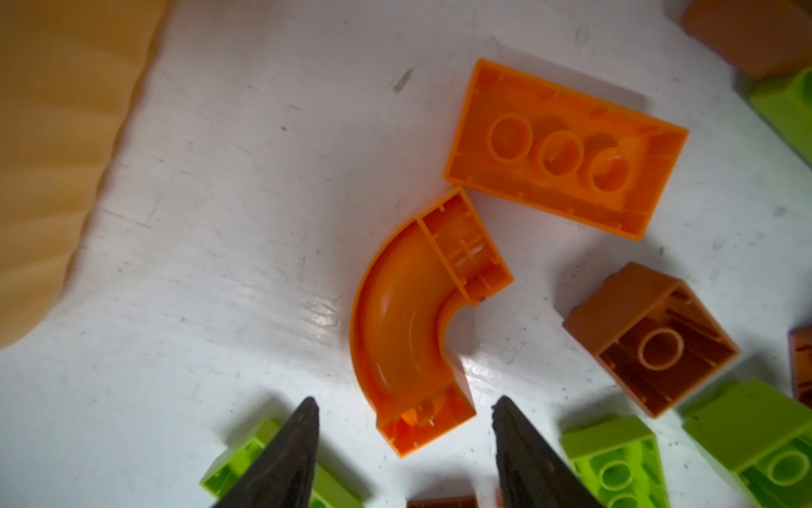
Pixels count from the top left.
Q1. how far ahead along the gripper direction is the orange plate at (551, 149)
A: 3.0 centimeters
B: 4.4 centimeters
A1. A

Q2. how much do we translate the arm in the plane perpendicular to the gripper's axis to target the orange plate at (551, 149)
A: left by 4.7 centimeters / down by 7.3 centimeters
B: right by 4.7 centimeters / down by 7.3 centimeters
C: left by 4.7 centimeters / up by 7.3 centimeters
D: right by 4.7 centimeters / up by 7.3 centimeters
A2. D

